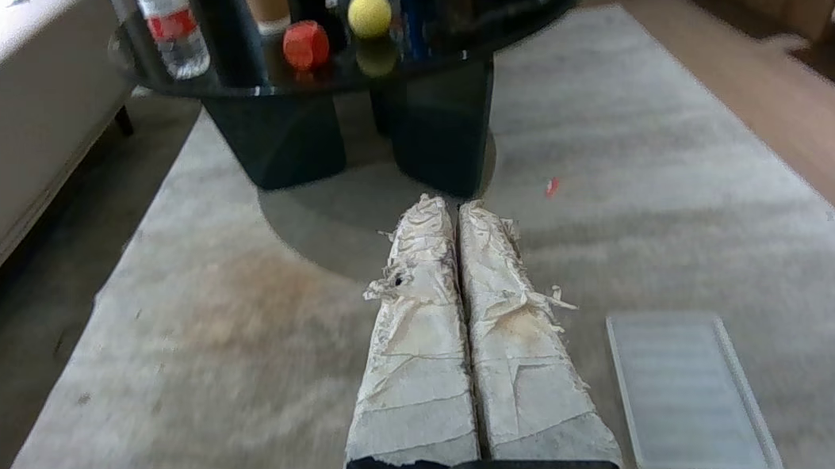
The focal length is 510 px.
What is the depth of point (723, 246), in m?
0.972
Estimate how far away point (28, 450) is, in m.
0.843
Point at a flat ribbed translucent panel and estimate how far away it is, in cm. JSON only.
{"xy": [692, 394], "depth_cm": 76.4}
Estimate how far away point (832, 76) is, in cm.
136.3
